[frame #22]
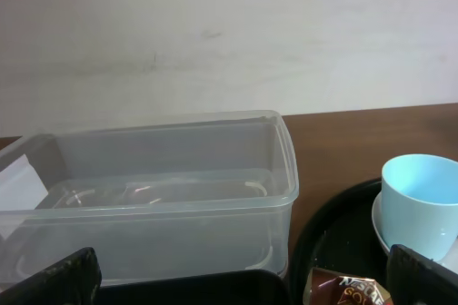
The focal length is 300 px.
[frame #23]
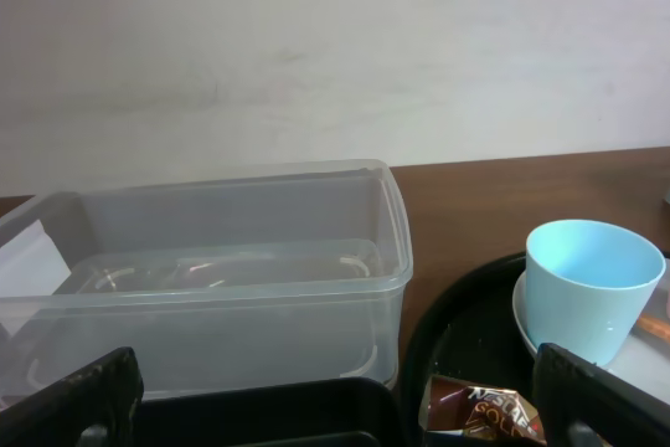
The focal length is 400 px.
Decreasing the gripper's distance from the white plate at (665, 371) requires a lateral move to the right.
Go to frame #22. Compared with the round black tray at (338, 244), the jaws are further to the left in the image.
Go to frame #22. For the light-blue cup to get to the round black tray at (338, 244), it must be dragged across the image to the left.
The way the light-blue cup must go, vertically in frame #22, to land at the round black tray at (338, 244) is down.
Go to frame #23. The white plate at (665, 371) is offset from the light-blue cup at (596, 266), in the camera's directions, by 1.4 in to the right, 2.8 in down and 0.7 in back.
